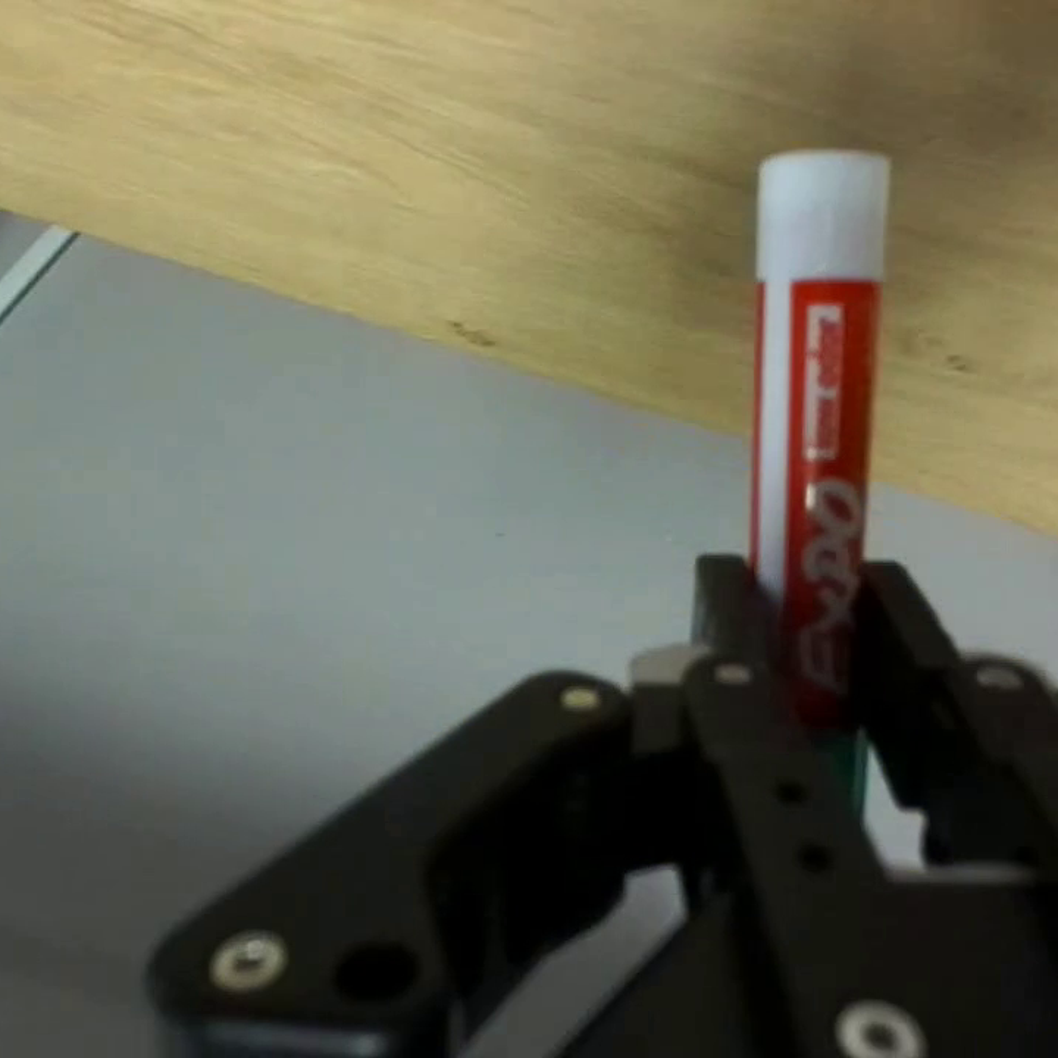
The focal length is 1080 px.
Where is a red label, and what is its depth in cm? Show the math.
Position in the image: (835, 306)
Endpoints: (821, 723), (835, 283)
Apparent size = sqrt((835 - 821)^2 + (723 - 283)^2) = 440 px
True size ≈ 6.4 cm
Distance from the camera = focal length * true size / apparent size = 1080 * 6.4 / 440 = 15.7 cm
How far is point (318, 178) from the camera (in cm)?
49.5
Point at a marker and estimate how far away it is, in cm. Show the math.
Position in the image: (822, 185)
Endpoints: (752, 435), (871, 442)
Apparent size = sqrt((871 - 752)^2 + (442 - 435)^2) = 119 px
True size ≈ 1.7 cm
Distance from the camera = focal length * true size / apparent size = 1080 * 1.7 / 119 = 15.4 cm
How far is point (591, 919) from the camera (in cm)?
12.2
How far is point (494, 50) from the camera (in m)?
0.434
